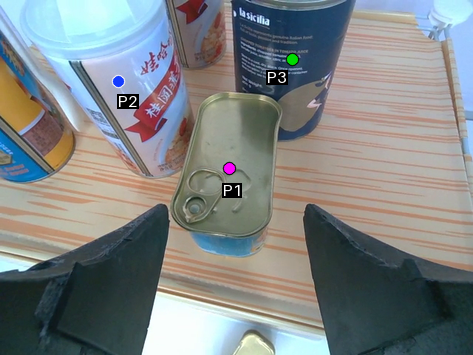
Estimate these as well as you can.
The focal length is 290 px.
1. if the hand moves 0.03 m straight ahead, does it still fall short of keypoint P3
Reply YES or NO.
YES
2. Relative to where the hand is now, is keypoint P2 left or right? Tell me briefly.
Going by the photo, left.
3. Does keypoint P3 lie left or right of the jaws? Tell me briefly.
Hmm, right.
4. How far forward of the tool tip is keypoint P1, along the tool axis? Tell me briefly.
Around 0.029 m forward.
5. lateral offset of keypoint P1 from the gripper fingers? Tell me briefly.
Just about 0.003 m left.
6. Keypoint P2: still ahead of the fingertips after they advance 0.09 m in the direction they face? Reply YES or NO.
NO
